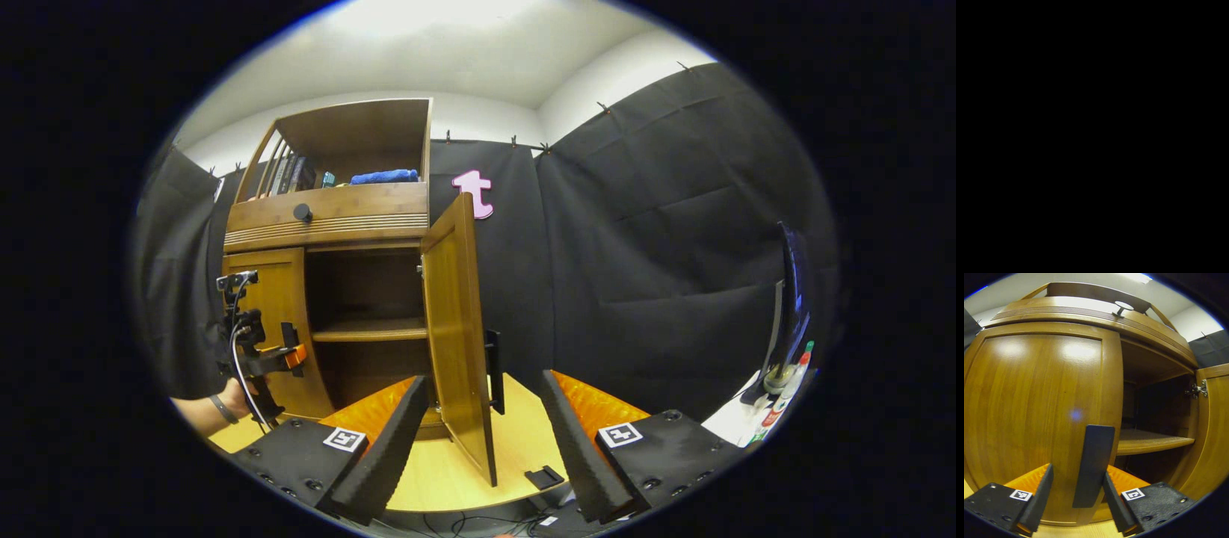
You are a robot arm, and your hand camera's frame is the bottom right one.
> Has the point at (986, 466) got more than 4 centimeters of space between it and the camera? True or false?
True.
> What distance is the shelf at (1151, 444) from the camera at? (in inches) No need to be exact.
Roughly 8 inches.
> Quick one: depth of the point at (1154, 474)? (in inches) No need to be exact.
Roughly 13 inches.
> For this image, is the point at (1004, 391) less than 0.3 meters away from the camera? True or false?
True.
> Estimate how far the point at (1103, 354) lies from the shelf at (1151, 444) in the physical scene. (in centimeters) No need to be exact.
About 20 centimeters, straight-line.
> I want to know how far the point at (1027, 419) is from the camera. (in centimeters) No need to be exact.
The camera is 12 centimeters from the point at (1027, 419).
